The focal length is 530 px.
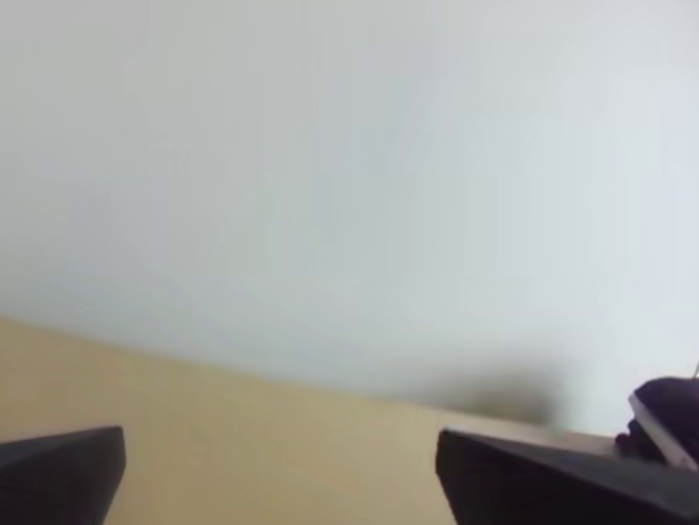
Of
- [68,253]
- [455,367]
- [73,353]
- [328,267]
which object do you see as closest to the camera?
[73,353]

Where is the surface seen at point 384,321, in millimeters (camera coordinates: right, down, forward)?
(51, 84, 766)

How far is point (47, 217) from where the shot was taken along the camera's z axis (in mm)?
574

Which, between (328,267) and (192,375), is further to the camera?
(328,267)

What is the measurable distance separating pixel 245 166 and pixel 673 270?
0.880 m

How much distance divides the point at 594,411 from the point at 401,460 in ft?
2.203

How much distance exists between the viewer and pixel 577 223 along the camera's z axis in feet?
2.780

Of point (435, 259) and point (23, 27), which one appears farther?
point (435, 259)

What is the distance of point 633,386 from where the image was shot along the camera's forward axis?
1016 mm

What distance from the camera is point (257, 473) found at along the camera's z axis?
0.392 metres

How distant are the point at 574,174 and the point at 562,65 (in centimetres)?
17.7

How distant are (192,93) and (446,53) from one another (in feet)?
1.144

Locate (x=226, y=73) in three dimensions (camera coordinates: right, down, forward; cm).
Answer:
(-14.4, -23.3, 61.1)

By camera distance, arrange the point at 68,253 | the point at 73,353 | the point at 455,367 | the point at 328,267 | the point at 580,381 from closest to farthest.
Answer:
the point at 73,353, the point at 68,253, the point at 328,267, the point at 455,367, the point at 580,381

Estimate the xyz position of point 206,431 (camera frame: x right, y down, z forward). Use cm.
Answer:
(-12.0, 14.4, 42.7)

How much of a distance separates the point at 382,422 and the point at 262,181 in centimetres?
32.5

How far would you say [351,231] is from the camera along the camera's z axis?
71.6 centimetres

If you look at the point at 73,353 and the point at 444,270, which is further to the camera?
the point at 444,270

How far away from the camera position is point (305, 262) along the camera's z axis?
2.307 ft

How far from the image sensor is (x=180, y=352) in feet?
2.202

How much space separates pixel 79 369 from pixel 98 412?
76 mm

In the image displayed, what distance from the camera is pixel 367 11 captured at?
65.0 cm

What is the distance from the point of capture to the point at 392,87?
68.7 centimetres
